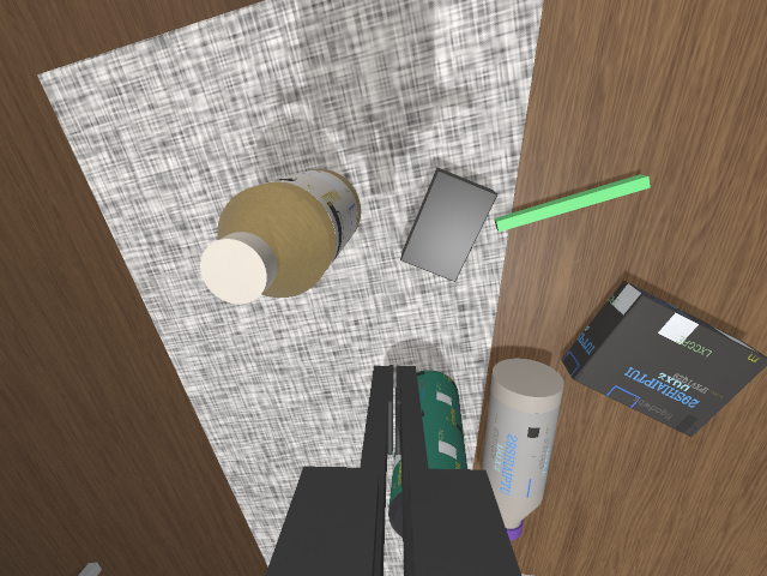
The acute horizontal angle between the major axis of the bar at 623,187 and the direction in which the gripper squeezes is 18 deg.
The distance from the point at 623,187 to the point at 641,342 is 11.5 centimeters.
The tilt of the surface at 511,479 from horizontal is 19 deg.
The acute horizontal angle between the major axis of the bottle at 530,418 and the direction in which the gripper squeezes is 90 deg.
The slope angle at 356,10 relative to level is 0 deg.
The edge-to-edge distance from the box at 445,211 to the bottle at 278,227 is 4.0 centimeters.
